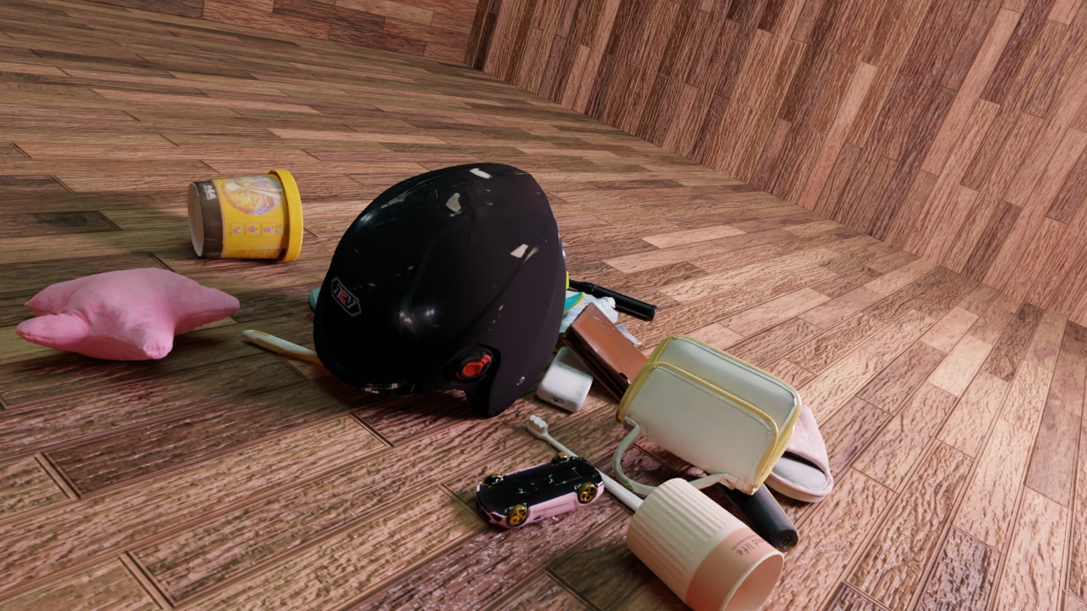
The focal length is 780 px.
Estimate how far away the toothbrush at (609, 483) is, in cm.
78.1
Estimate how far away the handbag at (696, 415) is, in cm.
79.3
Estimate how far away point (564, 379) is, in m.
0.93
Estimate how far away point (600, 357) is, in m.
0.96
